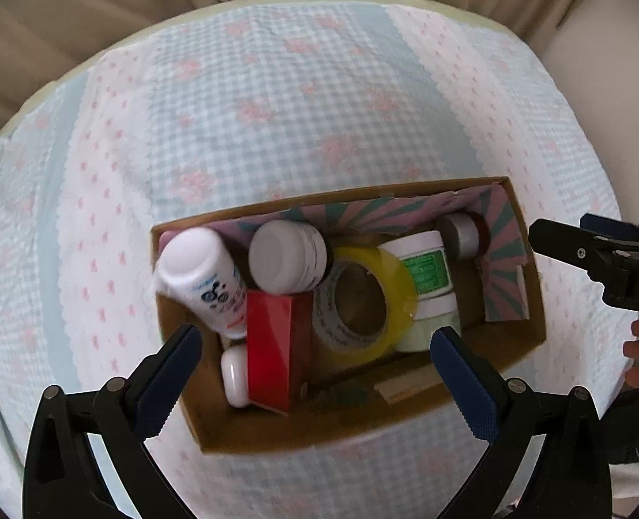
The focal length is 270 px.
what depth is the white bottle at 200,278 at
Answer in centimetres. No need to be exact. Tell me briefly. Somewhere near 16 cm.
please estimate depth for the red box at 276,351
Answer in centimetres. No need to be exact. Tell me briefly. Around 20 cm.
how far away is the silver-and-red jar at 462,240 from the camera in this shot
Answer in centimetres. No need to be exact. Tell me briefly. I'd say 24 cm.
From the camera's point of view, which is nearer: the cardboard box at 533,284 or pixel 325,101? Tell me briefly. The cardboard box at 533,284, by the look of it.
